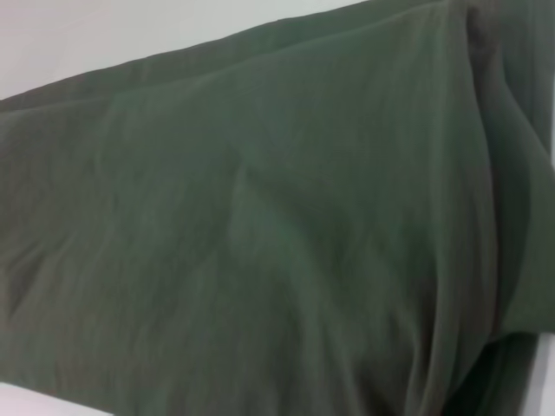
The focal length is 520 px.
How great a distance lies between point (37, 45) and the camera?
514mm

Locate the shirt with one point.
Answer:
(260, 234)

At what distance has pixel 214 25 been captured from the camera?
36.8 centimetres

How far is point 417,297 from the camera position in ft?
0.66

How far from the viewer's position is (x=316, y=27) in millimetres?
305

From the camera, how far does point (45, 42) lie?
0.51 m

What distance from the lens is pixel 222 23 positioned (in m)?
0.36

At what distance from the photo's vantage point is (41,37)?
20.48 inches

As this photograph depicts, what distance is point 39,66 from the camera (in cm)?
48.6
